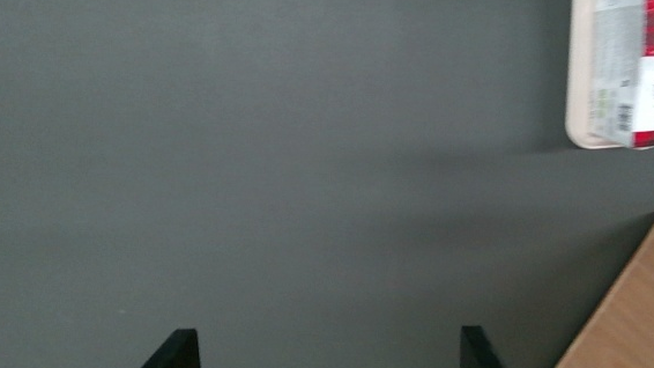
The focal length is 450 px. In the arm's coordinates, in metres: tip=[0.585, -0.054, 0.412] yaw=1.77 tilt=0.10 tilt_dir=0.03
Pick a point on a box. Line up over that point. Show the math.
Box: at (645, 31)
Spot straight below the gripper: (352, 143)
Gap right in the image ~ 0.280 m
Gap up in the image ~ 0.122 m
Image right, in the arm's axes = (cos(yaw), sin(yaw)) = (cos(1.77), sin(1.77)) = (-0.198, 0.980)
Image up, in the arm's axes = (-sin(yaw), cos(yaw)) = (-0.980, -0.198)
Move = gap right * image right + gap up * image up = 0.280 * (-0.198, 0.980) + 0.122 * (-0.980, -0.198) = (-0.175, 0.250) m
New position = tip + move = (0.585, -0.054) + (-0.175, 0.250) = (0.410, 0.196) m
Distance to move = sqrt((-0.175)**2 + 0.250**2) = 0.305 m
Lined up to begin with (within 0.02 m)? 0.305 >= 0.02, so no
